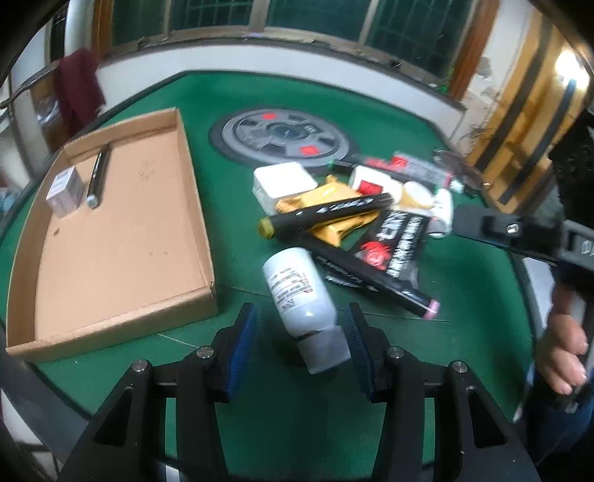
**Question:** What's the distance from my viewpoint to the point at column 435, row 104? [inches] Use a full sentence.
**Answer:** The estimated depth of the point at column 435, row 104 from the camera is 38.4 in.

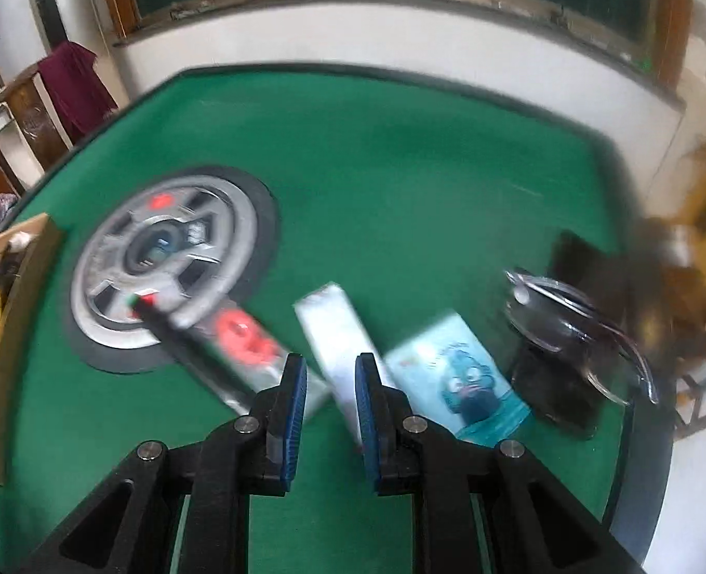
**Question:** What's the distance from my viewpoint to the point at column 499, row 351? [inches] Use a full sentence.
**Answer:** The estimated depth of the point at column 499, row 351 from the camera is 7.2 in.

